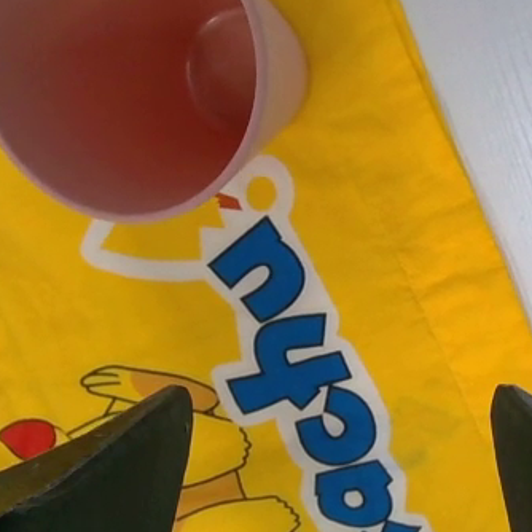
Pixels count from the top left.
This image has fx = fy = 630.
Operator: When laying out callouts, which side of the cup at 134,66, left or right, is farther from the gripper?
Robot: Left
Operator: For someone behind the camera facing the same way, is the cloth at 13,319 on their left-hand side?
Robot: Yes
